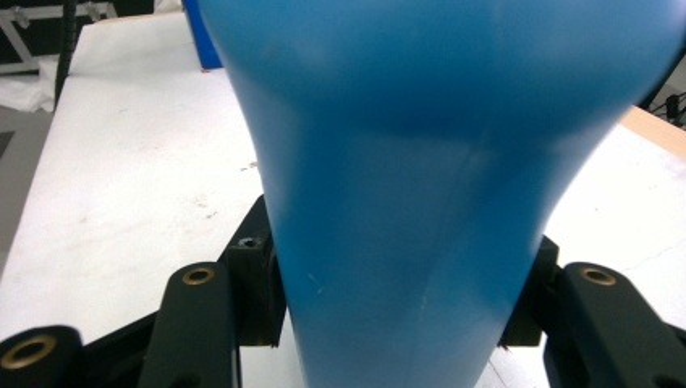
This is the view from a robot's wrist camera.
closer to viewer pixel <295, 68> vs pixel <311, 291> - Pixel <295, 68>
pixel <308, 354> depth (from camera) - 0.084 metres
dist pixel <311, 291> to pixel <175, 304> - 0.024 metres
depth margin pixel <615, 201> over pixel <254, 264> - 0.185 metres
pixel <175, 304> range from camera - 0.061 metres
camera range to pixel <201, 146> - 0.302 metres
